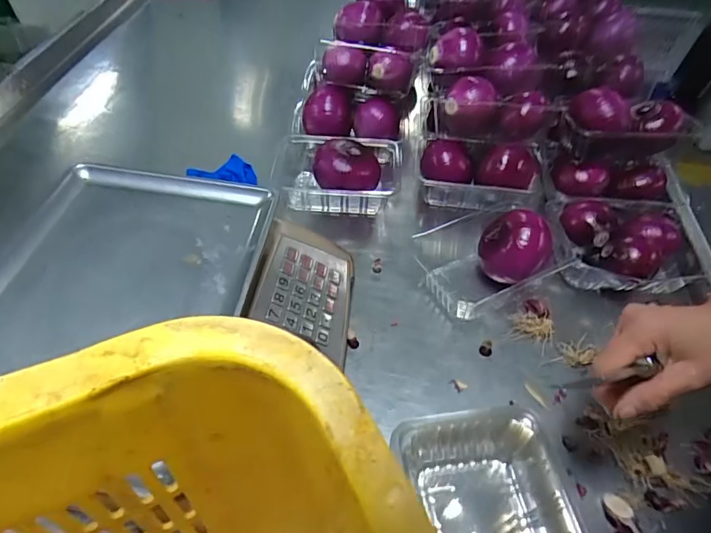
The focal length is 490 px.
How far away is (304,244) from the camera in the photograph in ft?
1.851

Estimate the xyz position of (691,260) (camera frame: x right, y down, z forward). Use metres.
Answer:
(0.421, -0.008, 0.626)

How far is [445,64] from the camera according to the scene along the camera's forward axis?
2.390 feet

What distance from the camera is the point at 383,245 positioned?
694 millimetres

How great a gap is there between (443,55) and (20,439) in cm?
70.9

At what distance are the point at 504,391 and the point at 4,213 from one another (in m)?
0.709

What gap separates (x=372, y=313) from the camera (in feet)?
1.902

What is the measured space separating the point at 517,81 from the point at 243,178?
0.424m

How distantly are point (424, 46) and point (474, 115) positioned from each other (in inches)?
7.94

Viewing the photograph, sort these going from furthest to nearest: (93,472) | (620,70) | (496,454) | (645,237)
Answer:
1. (620,70)
2. (645,237)
3. (496,454)
4. (93,472)

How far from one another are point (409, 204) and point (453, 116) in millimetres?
139

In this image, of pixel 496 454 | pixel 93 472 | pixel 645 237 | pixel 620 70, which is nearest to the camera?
pixel 93 472

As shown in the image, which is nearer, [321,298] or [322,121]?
[321,298]

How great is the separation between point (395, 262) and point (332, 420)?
1.490 ft

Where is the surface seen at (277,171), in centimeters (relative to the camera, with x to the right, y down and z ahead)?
(-12.3, -14.9, 75.9)

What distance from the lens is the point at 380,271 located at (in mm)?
620

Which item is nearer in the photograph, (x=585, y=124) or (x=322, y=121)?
(x=585, y=124)

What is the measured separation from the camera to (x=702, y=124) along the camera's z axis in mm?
2006

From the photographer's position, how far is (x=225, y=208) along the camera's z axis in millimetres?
536

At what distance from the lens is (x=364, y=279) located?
0.612 m

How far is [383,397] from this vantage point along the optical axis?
51.1 cm

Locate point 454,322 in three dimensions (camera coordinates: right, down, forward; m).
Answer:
(0.116, 0.065, 0.575)

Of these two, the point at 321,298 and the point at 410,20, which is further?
the point at 410,20
